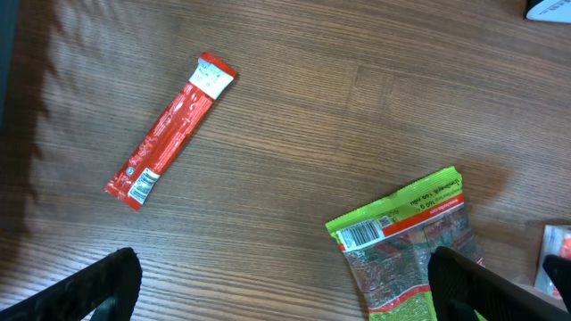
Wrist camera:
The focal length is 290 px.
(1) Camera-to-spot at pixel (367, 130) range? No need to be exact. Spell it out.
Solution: Twenty-eight centimetres
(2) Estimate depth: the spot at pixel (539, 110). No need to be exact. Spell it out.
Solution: Thirty centimetres
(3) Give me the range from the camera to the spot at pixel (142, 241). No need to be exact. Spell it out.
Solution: Twenty-seven centimetres
